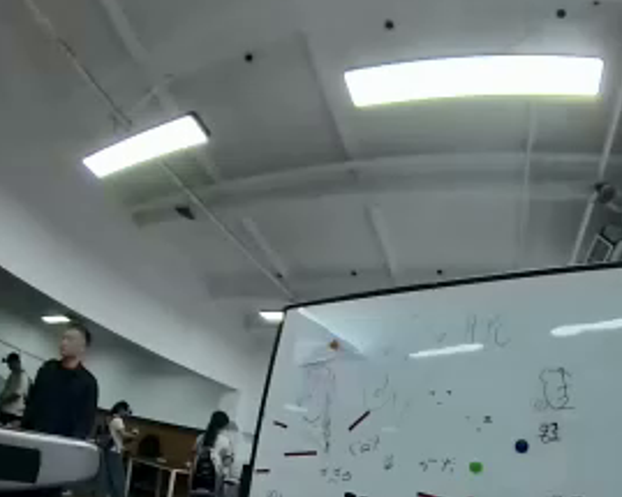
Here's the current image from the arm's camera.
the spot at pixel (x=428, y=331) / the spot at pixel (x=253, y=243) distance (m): 3.5
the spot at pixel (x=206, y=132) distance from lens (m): 2.3
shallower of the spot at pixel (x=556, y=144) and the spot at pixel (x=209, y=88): spot at pixel (x=556, y=144)
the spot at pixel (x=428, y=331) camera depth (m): 0.9
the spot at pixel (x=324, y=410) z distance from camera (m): 1.0
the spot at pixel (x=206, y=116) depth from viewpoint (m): 3.2
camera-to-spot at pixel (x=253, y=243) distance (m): 4.3
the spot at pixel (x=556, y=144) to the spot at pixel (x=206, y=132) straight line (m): 2.4
